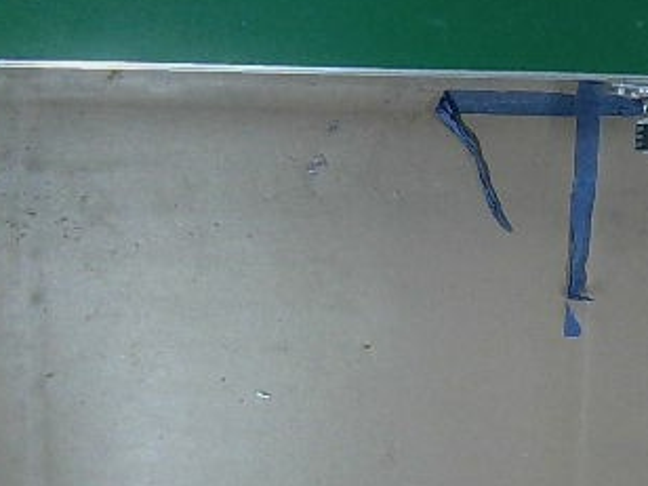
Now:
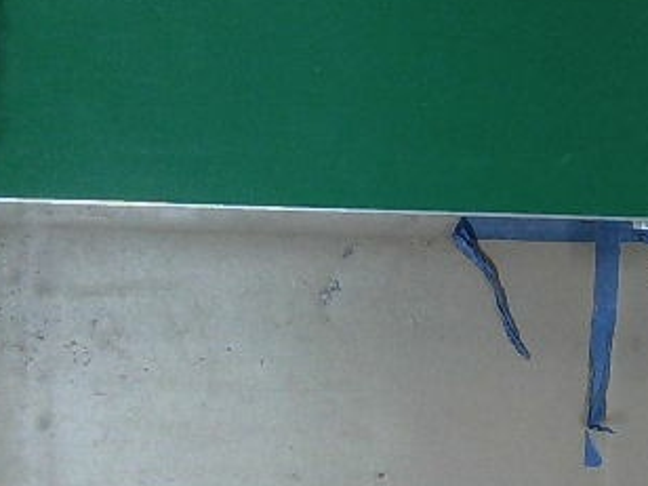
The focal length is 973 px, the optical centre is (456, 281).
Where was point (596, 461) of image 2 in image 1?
[576, 331]
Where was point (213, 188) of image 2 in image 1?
[199, 47]
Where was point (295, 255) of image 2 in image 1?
[281, 130]
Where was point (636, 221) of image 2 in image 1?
[617, 81]
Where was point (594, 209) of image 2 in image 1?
[573, 66]
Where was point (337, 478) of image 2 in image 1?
[325, 350]
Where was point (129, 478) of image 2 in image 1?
[121, 352]
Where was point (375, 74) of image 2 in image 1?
out of view
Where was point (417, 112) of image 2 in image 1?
out of view
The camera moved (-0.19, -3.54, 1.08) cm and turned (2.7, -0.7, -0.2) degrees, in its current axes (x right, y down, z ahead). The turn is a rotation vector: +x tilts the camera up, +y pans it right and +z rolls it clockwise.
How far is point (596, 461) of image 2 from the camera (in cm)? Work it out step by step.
Same point in image 1: (576, 331)
Lens distortion: small
Corrected for the turn = (576, 331) rotated by (-2.7, 0.7, 0.2) degrees = (588, 378)
Parallax in y = 378 - 461 = -83 px
Pixels from centre = 378 - 281 = 97 px
Depth = (focal length * move down - pixels from centre * move ahead) / parallax = (973 * (-3.54) - 97 * 1.08) / (-83) = (-3444.42 - 104.76) / (-83) = -3549.18 / (-83) = 42.8 cm
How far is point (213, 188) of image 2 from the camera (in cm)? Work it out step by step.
Same point in image 1: (199, 47)
Lens distortion: small
Corrected for the turn = (199, 47) rotated by (-2.7, 0.7, 0.2) degrees = (215, 95)
Parallax in y = 95 - 188 = -93 px
Pixels from centre = 95 - 281 = -186 px
Depth = (focal length * move down - pixels from centre * move ahead) / parallax = (973 * (-3.54) - (-186) * 1.08) / (-93) = (-3444.42 - (-200.88)) / (-93) = -3243.54 / (-93) = 34.9 cm
